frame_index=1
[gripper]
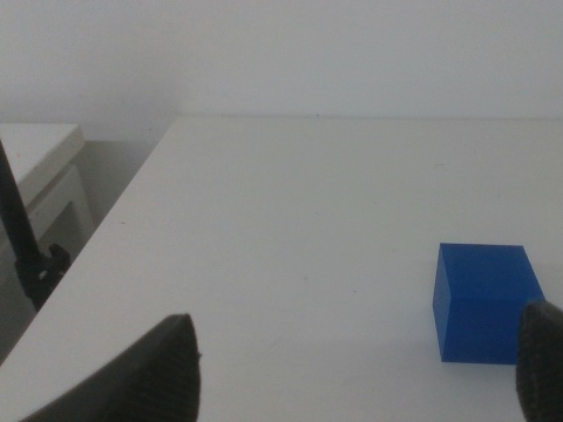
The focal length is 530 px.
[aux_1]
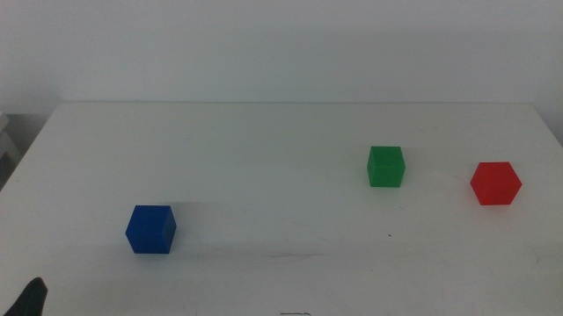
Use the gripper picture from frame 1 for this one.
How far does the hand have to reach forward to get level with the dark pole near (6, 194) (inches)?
About 11.2 inches.
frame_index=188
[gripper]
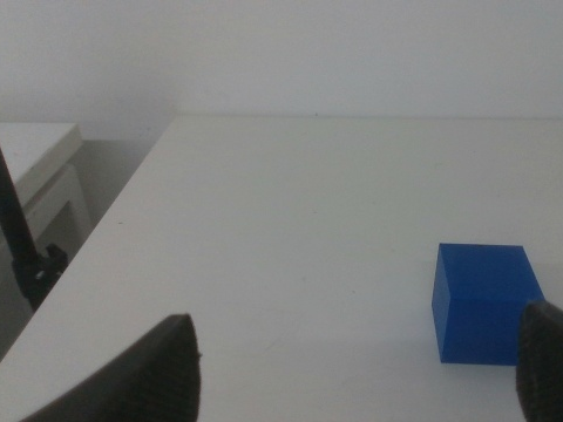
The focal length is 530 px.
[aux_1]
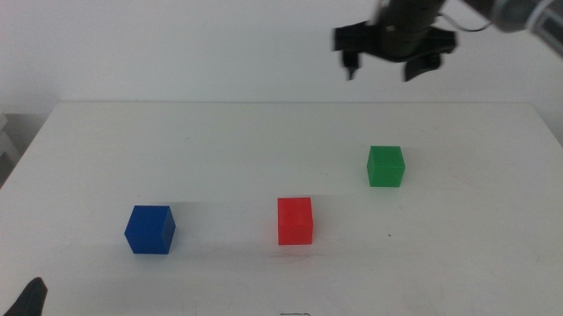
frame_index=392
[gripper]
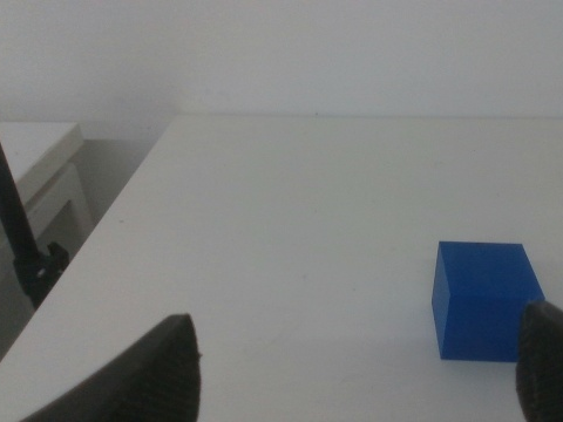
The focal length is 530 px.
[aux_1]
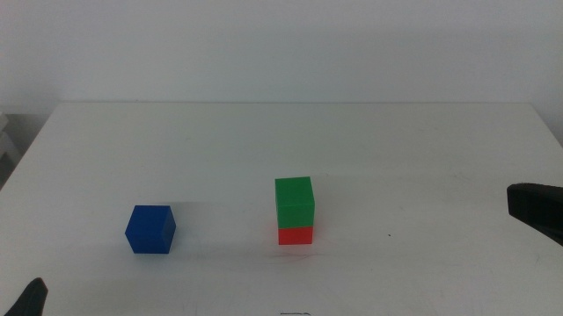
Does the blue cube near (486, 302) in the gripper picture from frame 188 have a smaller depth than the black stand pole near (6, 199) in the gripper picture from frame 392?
Yes.
